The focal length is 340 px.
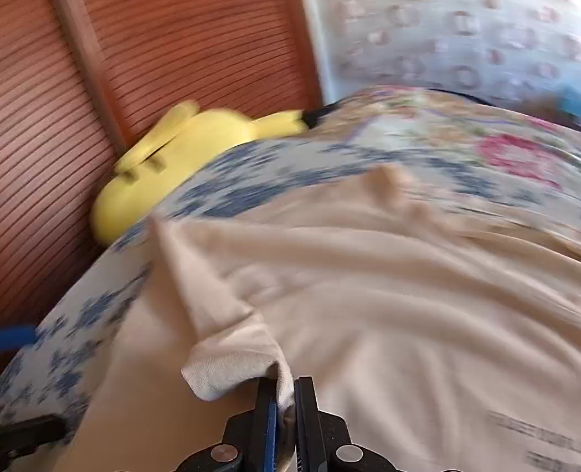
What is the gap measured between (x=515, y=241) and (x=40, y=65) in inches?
30.55

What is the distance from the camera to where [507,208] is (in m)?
0.229

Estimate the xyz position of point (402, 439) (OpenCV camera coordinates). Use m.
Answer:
(0.050, 0.086, 0.125)

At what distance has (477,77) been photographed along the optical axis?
4.674 feet

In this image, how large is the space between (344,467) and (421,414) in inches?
3.40

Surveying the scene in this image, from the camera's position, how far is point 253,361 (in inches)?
4.70

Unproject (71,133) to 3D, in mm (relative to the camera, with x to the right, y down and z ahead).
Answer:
(-437, -234, 584)

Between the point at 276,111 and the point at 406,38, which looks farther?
the point at 406,38

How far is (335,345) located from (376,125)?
86.5 cm

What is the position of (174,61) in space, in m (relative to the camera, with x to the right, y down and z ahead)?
(-0.267, -0.432, 0.721)

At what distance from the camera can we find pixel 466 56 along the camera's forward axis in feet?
4.562

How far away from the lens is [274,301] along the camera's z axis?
19.9 cm

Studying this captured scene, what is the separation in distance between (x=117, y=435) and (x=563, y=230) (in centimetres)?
32.4

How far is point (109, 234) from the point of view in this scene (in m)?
0.562

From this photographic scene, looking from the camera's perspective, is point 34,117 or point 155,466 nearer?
point 155,466

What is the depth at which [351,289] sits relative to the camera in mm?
191

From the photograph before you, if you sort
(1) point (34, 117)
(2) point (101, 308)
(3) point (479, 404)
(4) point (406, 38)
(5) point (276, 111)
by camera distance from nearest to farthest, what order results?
(3) point (479, 404) < (2) point (101, 308) < (1) point (34, 117) < (5) point (276, 111) < (4) point (406, 38)

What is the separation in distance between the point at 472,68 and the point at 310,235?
171.7cm

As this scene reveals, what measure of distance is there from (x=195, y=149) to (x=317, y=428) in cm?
62.8

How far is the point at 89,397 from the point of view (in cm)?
17.5

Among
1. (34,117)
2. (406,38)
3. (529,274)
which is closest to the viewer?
(529,274)

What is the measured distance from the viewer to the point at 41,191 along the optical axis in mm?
556

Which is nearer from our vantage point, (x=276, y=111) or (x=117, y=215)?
(x=117, y=215)
